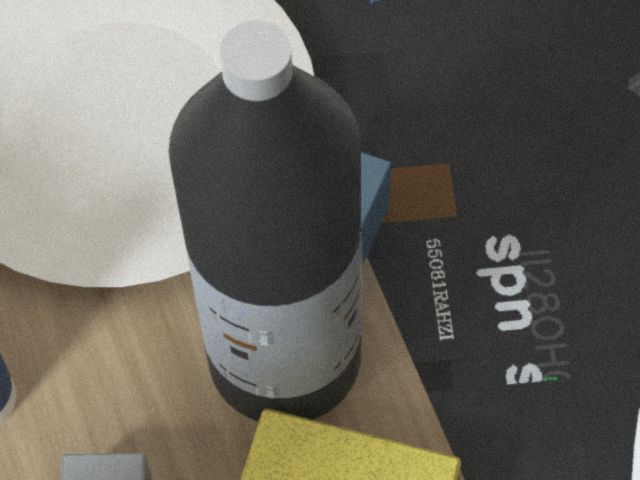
Straight-line distance, the bottle at 272,227 to the spot at 114,276: 25.5 cm.
Straight-line distance, the spot at 168,211 to the spot at 41,107: 11.0 cm.
Straight-line distance, the spot at 287,96 to the spot at 167,190: 31.9 cm.
Straight-line distance, the spot at 341,449 to the spot at 246,274: 16.2 cm.
The camera is separated from the bottle at 272,227 by 78.9 cm.
Of the two, the spot at 167,190 and the spot at 287,96, the one nearest the camera is the spot at 287,96.
